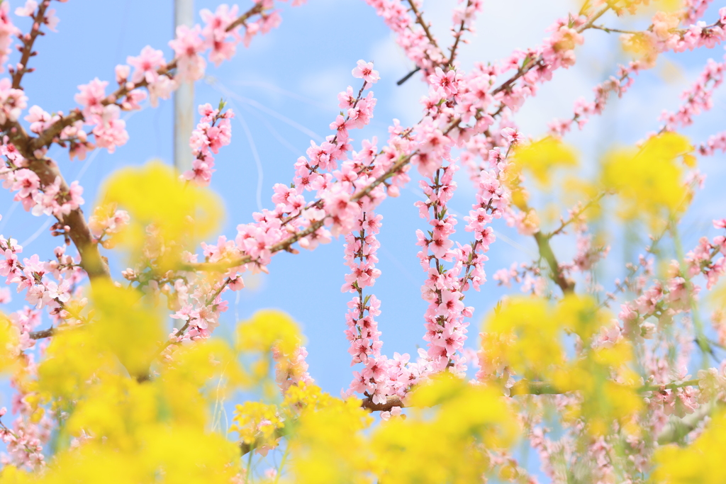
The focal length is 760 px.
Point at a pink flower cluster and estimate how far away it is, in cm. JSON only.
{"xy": [599, 100], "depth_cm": 97.2}
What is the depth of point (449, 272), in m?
0.68
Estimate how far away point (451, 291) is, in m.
0.68
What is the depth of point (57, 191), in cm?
55.0
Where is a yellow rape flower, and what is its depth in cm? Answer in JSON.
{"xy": [161, 210], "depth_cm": 40.3}
